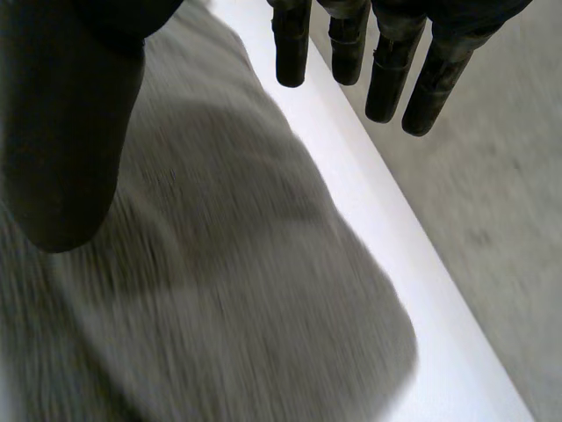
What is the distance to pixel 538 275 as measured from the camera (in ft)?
1.656

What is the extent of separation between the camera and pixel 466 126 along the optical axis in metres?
0.554

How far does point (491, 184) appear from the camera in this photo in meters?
0.536

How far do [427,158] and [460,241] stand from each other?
14.8cm

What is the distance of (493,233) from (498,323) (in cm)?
14.1

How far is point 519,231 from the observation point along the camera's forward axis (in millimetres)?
517

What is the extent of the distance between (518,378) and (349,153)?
42.6 cm

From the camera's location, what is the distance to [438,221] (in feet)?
1.906

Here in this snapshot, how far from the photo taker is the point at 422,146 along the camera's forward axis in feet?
1.945

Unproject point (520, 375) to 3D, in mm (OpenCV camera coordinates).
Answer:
(367, 254, 519)

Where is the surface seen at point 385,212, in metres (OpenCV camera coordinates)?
(0.154, 0.006, 0.499)

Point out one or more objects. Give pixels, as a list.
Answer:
- grey cloth [229,300]

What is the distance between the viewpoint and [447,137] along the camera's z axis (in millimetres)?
571

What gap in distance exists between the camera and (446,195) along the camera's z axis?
0.573m

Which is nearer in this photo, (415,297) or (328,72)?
(415,297)

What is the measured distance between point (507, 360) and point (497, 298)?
0.095 meters

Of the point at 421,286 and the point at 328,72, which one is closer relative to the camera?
the point at 421,286
